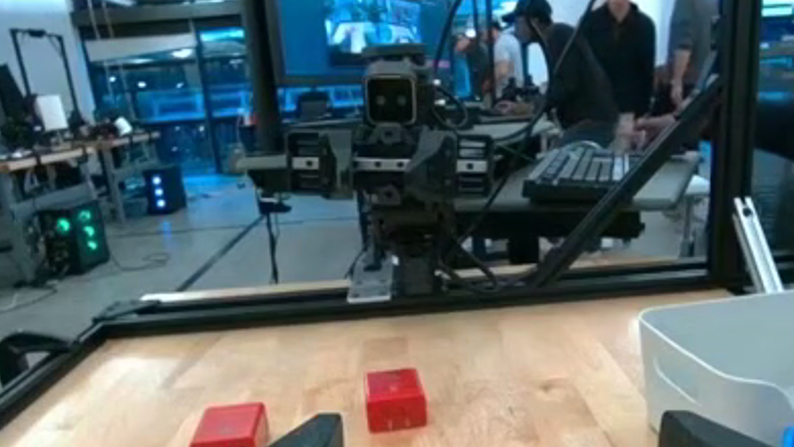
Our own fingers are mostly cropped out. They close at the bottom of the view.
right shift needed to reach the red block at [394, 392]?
Nope.
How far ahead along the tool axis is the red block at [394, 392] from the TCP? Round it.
Approx. 37cm.
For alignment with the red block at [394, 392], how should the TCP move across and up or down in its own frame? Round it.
5cm left / 18cm down.
